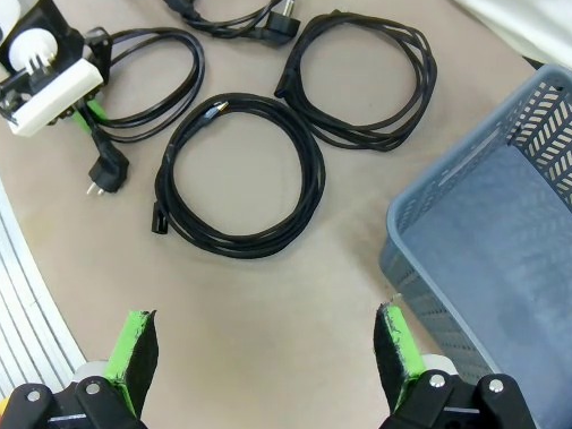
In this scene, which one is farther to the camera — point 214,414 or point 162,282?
point 162,282

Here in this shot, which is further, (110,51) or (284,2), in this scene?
(284,2)

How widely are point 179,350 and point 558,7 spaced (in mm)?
538

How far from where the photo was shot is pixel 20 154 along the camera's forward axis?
43.6cm

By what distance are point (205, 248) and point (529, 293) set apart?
0.317 metres

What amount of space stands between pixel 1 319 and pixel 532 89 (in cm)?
74.2

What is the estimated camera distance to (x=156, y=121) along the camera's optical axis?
16.94 inches

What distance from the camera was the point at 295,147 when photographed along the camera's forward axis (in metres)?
0.407

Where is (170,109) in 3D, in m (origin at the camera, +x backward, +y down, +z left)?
(-0.432, -0.117, 0.127)

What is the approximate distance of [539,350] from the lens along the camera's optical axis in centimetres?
33.0

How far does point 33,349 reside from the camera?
503mm

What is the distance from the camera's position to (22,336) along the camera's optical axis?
0.511 metres

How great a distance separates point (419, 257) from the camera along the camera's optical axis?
365 millimetres

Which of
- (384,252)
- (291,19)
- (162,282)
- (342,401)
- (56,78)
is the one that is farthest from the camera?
(291,19)

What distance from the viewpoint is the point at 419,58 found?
1.397 ft

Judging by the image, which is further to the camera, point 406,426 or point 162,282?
point 162,282

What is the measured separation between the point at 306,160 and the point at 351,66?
0.424 feet

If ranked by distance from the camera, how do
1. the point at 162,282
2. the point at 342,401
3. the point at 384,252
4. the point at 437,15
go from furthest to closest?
1. the point at 437,15
2. the point at 162,282
3. the point at 342,401
4. the point at 384,252

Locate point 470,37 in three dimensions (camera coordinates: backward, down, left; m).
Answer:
(-0.431, -0.211, -0.227)

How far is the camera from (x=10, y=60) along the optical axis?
243 millimetres

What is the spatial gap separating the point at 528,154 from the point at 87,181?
0.477 meters

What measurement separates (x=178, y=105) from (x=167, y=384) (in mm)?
292

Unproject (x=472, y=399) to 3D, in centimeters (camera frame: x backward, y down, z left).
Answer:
(-9.1, 4.7, -4.8)
